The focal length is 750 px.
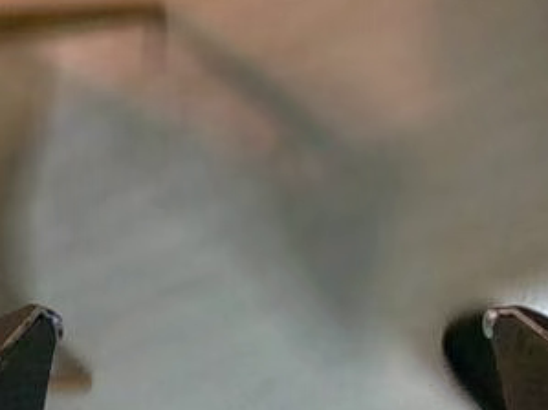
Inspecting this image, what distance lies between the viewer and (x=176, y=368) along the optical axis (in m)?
0.692

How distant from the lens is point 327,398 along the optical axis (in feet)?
2.157

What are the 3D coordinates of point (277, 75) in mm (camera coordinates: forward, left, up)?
(641, -2, 109)

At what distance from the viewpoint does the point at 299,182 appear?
0.640m

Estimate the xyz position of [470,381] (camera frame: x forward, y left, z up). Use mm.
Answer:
(616, -160, -145)

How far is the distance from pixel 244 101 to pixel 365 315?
0.698 ft

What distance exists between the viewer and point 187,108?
26.25 inches

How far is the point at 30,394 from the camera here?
0.094 m

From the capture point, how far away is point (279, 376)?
66.5 cm

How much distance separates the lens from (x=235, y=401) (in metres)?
0.681

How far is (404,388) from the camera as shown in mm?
640

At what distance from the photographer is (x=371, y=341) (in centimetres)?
64.8

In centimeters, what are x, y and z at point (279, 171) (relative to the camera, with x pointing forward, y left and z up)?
(64.4, -0.4, 2.9)
